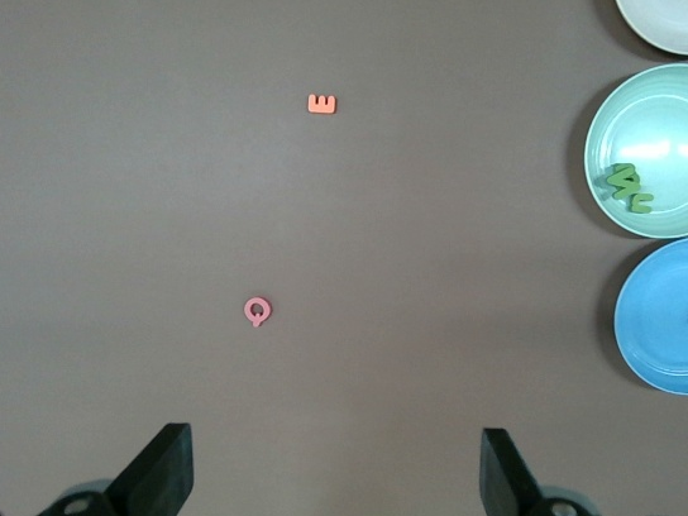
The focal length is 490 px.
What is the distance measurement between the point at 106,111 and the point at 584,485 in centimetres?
78.6

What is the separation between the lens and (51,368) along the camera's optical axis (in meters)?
0.680

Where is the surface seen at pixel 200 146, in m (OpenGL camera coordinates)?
(-0.178, 0.139, -0.622)

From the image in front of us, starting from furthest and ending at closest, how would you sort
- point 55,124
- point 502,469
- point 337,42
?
point 55,124
point 337,42
point 502,469

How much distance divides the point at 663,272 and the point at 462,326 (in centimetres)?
25.4

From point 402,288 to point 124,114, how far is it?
0.411 metres

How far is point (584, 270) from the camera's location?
595 mm

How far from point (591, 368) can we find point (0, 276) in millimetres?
785

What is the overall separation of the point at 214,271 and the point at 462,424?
381 millimetres

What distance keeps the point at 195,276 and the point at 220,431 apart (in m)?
0.215

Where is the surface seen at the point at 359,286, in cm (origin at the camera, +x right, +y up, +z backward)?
(2.1, -3.6, -62.5)

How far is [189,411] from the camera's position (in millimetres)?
669

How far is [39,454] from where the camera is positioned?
699 mm

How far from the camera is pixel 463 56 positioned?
1.898ft

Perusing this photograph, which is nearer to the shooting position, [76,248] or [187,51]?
[187,51]

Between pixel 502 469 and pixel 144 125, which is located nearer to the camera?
pixel 502 469

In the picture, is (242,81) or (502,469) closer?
(502,469)

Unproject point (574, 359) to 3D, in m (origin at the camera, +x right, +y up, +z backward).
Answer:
(0.296, -0.131, -0.611)

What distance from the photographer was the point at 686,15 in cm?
54.6

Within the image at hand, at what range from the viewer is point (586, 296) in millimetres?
599

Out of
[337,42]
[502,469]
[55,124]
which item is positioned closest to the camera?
[502,469]

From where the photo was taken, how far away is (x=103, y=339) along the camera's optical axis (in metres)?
0.667

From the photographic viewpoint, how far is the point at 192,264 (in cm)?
64.2
